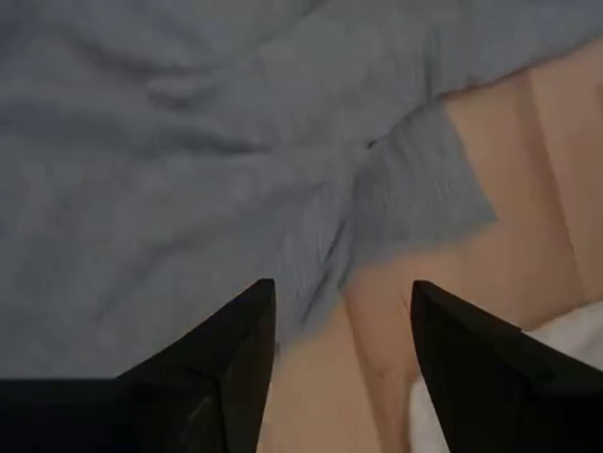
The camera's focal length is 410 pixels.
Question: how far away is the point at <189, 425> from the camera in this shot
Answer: About 4.9 cm.

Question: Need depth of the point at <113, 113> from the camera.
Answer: Depth: 18.7 cm.

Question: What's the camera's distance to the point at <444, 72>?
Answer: The point at <444, 72> sits about 22.2 cm away.

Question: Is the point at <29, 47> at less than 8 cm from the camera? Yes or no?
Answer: no

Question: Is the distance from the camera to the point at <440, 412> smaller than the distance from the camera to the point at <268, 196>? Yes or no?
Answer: yes

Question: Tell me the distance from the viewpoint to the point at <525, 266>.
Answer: Somewhere near 22.5 cm.

